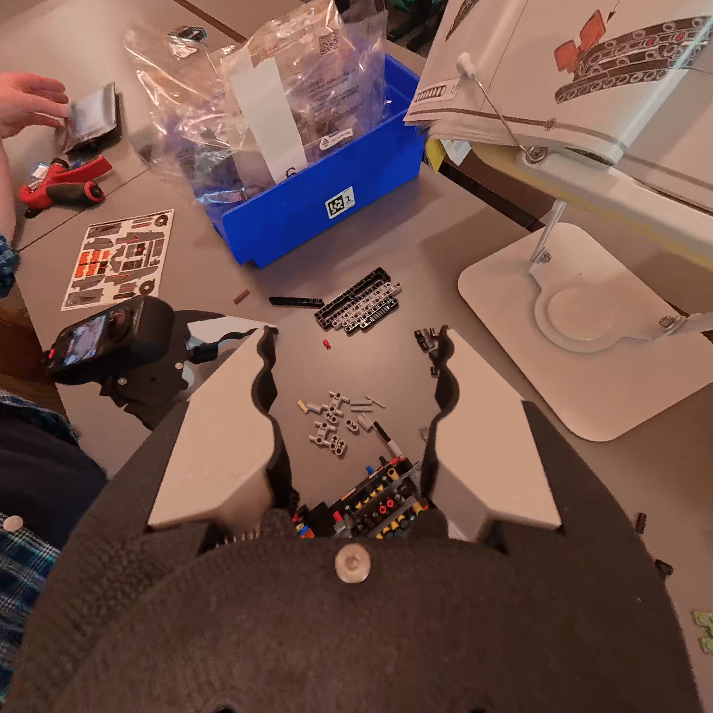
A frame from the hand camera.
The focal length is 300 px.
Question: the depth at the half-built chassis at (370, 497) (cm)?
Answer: Around 26.3 cm.

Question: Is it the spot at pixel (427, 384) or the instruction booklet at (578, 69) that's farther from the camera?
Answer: That would be the spot at pixel (427, 384).

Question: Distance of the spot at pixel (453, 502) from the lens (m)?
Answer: Around 0.069 m.

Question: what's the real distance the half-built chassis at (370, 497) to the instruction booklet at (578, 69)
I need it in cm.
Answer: Roughly 31.2 cm in a straight line.

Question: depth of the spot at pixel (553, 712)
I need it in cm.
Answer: 3.6 cm, roughly.

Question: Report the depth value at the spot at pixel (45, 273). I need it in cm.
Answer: Around 46.2 cm.

